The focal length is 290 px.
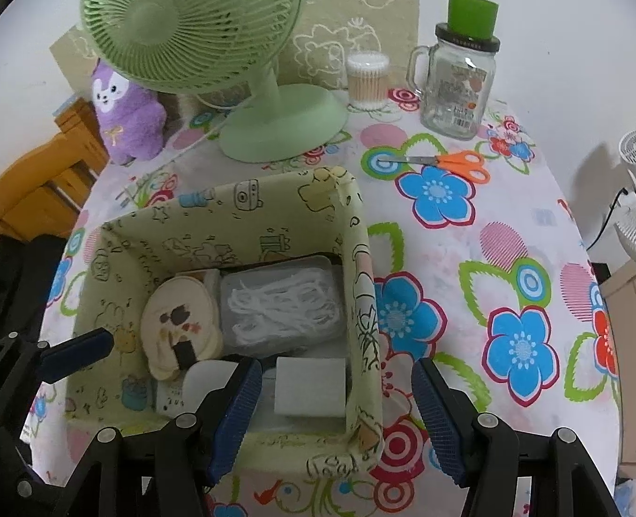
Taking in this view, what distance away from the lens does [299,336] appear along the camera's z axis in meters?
0.19

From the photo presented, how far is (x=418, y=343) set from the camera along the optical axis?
0.20 metres

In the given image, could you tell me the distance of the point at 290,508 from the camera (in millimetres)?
152

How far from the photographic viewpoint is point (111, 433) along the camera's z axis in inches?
2.37

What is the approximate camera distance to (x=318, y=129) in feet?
1.07

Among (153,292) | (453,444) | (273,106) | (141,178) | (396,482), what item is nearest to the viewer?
(453,444)

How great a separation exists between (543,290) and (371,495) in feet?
0.75

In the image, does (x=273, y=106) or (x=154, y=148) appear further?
(x=154, y=148)

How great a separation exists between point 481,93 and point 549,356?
10.89 inches

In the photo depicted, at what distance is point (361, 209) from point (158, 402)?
0.658ft

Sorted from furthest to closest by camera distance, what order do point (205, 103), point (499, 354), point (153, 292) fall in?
point (205, 103) > point (153, 292) > point (499, 354)

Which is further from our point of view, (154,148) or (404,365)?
(154,148)

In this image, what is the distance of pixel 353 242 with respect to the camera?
14.3cm

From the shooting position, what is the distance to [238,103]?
390 millimetres

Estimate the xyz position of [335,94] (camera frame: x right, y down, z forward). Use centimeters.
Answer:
(2.3, -25.0, 38.8)

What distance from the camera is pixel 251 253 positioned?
0.22m

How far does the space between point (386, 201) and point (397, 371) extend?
0.520 feet

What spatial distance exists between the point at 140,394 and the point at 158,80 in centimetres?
27.4

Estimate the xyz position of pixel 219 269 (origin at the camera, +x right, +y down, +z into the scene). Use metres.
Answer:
(-0.082, 0.008, 0.231)

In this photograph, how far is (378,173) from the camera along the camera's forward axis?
0.962 ft

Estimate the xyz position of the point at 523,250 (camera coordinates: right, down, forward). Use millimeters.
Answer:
(197, -13, 227)

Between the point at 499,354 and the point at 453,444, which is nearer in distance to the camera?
the point at 453,444

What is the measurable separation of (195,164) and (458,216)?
1.072 ft
